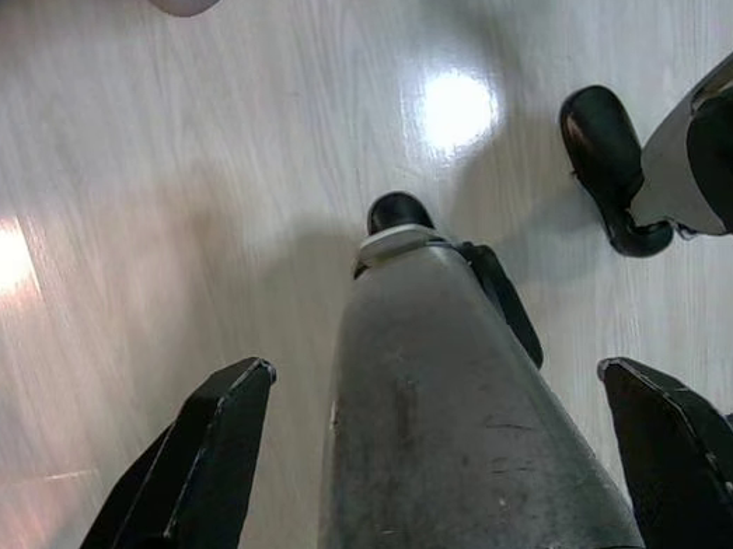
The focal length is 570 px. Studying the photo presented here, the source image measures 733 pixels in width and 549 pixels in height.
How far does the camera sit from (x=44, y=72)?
0.58m

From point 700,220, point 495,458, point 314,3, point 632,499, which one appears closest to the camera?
point 632,499

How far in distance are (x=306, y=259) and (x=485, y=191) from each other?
0.20 m

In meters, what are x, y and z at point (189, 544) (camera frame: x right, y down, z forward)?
(-0.022, 0.034, 0.073)

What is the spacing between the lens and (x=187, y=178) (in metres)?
0.60

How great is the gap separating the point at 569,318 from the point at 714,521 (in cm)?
58.4

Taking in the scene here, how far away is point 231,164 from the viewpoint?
23.44 inches

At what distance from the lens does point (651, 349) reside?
63.3cm

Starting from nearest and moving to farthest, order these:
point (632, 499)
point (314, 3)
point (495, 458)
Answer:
1. point (632, 499)
2. point (495, 458)
3. point (314, 3)

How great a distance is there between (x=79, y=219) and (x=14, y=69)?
0.504 ft

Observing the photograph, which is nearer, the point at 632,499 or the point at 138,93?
the point at 632,499

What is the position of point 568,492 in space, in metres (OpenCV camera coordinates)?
(0.041, 0.044, 0.113)

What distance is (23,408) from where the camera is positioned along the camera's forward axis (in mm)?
659

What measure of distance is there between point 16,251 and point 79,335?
0.11 metres

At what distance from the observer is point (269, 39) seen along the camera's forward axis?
1.859 feet

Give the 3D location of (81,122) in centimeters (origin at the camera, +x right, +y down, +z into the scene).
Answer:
(-28.4, -15.2, 58.9)

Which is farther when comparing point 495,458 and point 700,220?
point 700,220

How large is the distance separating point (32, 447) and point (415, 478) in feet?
2.26

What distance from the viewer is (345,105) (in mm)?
580

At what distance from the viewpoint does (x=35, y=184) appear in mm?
604

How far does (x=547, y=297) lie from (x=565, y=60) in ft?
0.81

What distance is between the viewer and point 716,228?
0.35 m

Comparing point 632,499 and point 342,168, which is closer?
point 632,499
